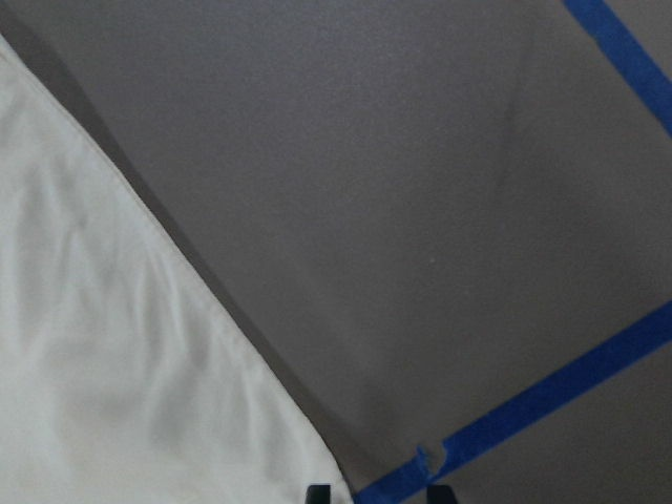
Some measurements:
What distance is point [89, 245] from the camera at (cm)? The camera is 19.3 cm from point [89, 245].
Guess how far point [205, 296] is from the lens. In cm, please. Approximately 18.1 cm.
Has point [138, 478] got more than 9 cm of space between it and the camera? Yes
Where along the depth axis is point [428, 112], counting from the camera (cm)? Estimated at 16.9 cm.
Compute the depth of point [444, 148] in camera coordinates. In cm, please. I'd say 16.7 cm.
